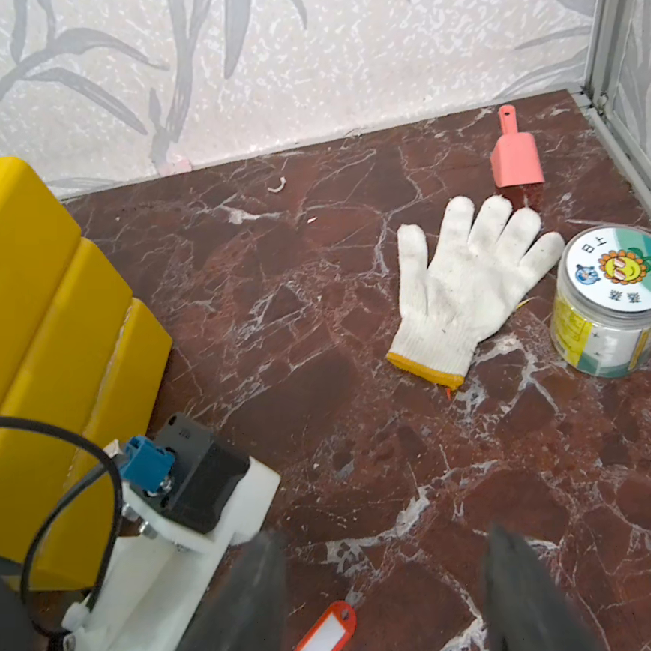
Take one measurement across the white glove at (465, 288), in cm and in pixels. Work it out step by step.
Physical size ≈ 14.4 cm
Edges: (397, 233), (506, 321)
Size in pixels = √((506 − 397)² + (321 − 233)²) = 140 px
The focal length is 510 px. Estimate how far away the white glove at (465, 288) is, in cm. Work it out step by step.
Distance from the camera = focal length × physical size ÷ size in pixels = 510 × 14.4 ÷ 140 = 52.5 cm
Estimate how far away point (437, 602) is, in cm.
34.3
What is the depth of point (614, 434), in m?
0.39
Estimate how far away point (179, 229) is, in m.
0.61
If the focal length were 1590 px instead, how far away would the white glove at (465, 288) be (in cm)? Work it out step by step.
Distance from the camera = focal length × physical size ÷ size in pixels = 1590 × 14.4 ÷ 140 = 163.5 cm
